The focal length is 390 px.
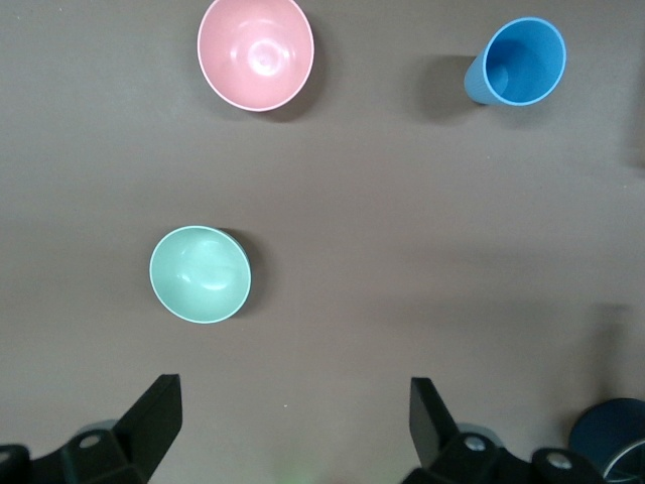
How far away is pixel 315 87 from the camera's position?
1.664 ft

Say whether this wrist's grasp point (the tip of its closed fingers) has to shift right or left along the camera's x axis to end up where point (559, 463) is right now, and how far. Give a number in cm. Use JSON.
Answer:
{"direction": "right", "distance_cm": 6.8}

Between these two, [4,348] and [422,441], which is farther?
[4,348]

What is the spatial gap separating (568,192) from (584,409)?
0.34m

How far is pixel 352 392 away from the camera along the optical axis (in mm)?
605

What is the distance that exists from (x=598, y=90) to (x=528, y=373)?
405 millimetres

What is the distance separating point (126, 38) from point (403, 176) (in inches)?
15.99

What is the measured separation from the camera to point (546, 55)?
41.3cm

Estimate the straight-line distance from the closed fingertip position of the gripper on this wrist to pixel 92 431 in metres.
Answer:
0.08

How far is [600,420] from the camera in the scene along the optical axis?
0.56 meters

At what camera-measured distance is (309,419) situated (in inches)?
24.38

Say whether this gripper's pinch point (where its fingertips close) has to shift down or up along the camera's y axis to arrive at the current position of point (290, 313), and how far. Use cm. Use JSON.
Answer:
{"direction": "down", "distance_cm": 4.3}

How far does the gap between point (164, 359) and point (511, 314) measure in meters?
0.53

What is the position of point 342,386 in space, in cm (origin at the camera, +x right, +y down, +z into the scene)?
(2.7, 22.2, 60.3)

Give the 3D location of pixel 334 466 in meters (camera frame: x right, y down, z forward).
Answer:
(0.015, 0.366, 0.637)

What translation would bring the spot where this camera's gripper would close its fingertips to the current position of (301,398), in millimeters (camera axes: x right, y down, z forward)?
(-26, 184, 447)

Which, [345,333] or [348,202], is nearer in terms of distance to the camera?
[348,202]

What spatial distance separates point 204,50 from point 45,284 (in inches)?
16.63

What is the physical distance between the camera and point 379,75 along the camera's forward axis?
1.642 ft

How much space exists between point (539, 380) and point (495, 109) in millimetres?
405

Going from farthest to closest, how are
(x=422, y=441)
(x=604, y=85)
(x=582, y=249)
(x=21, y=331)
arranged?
(x=21, y=331) > (x=582, y=249) > (x=604, y=85) > (x=422, y=441)

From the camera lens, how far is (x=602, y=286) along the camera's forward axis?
1.808 ft

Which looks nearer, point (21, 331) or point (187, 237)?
point (187, 237)

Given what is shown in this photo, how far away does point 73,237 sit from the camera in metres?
0.57

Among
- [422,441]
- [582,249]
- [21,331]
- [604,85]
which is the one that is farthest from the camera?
[21,331]

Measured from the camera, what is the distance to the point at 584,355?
22.64 inches

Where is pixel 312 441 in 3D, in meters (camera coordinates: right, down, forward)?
(-0.020, 0.320, 0.628)
